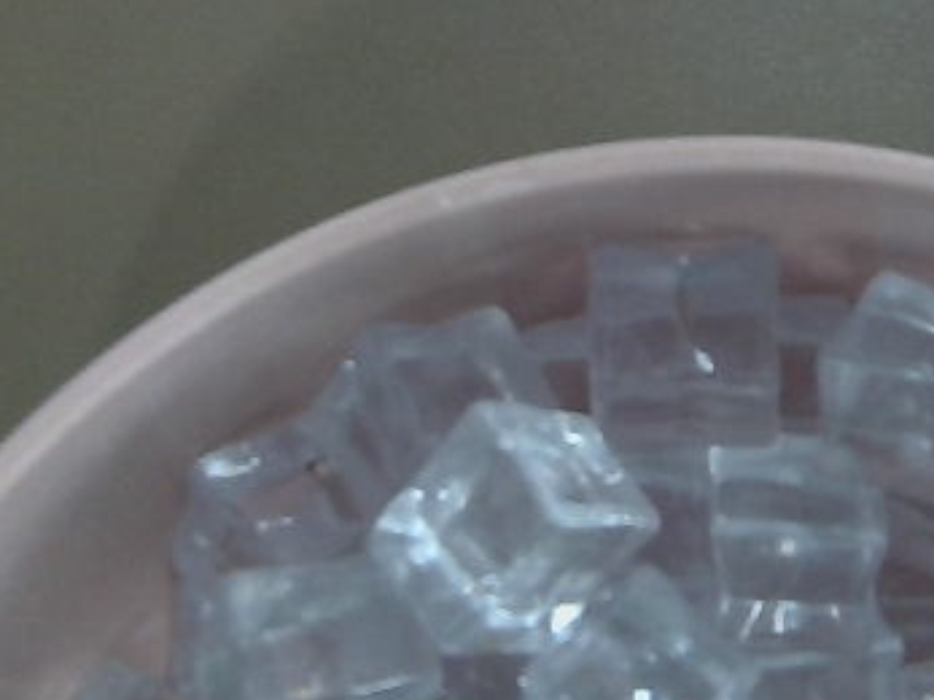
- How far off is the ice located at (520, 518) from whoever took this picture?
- about 15.2 centimetres
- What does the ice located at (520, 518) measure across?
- about 3.1 centimetres
